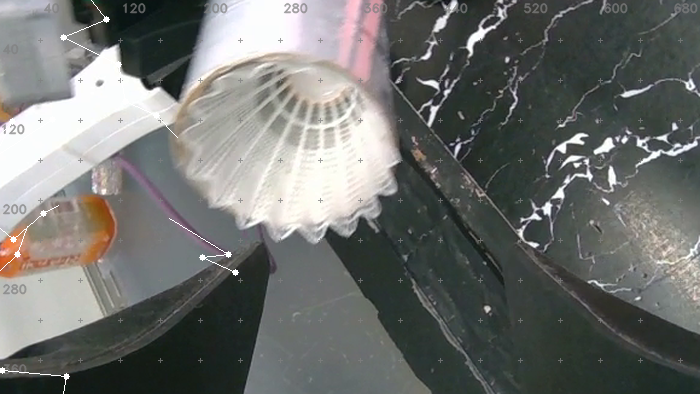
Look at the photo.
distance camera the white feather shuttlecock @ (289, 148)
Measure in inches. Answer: 6.7 inches
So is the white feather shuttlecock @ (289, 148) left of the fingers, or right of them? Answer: left
